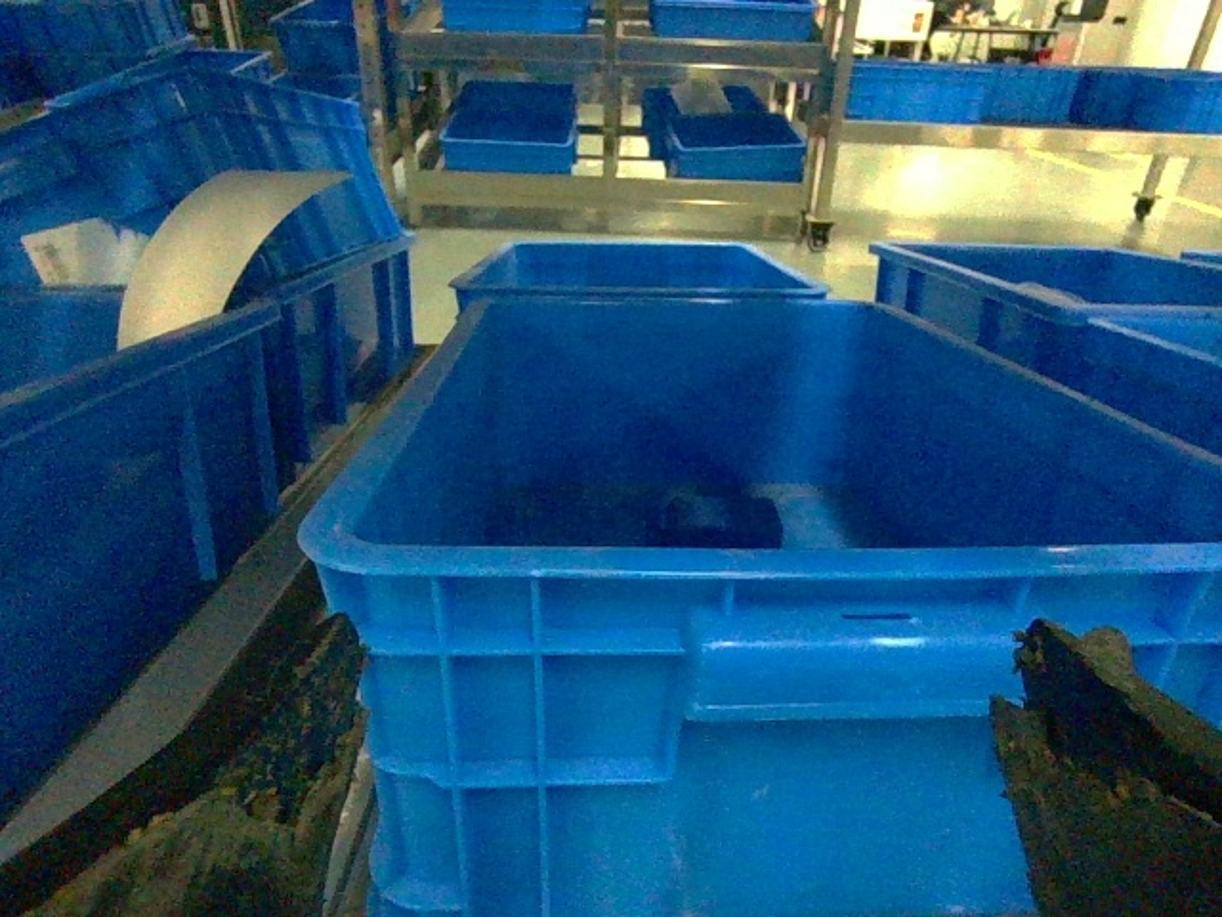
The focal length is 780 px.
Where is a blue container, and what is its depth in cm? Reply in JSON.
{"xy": [531, 272], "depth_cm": 102.1}
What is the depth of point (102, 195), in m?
0.590
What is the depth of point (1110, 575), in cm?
21.7
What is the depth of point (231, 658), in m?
0.398
